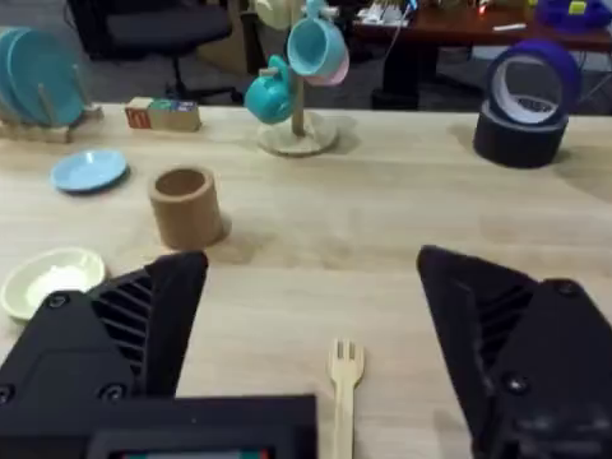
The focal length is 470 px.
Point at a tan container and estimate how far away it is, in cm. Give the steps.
Pixel: (185, 207)
Endpoints: (155, 217), (217, 200)
Apparent span = √((217 − 155)² + (217 − 200)²) = 64 px
Actual span ≈ 5.4 cm
Depth = focal length × actual span / apparent span = 470 × 5.4 / 64 = 39.7 cm
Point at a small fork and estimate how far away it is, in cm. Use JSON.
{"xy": [342, 384], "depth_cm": 31.3}
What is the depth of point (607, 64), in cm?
278.6
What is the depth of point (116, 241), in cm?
43.5
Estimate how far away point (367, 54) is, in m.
2.80
